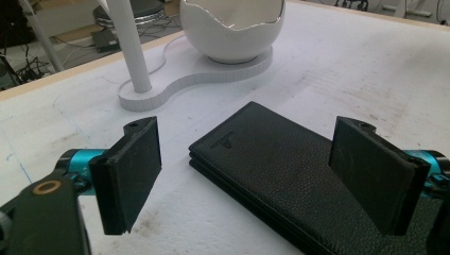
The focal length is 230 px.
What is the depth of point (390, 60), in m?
0.35
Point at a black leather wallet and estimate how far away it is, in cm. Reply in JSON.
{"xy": [260, 155], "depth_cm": 18.9}
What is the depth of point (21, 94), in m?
0.29
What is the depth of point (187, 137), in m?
0.23
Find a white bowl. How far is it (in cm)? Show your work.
Location: (245, 32)
Edge pixels: (185, 31), (278, 31)
Size in the image = 278 - 185 = 93 px
Physical size ≈ 11.7 cm
Distance = focal length × physical size / size in the image = 230 × 11.7 / 93 = 28.9 cm
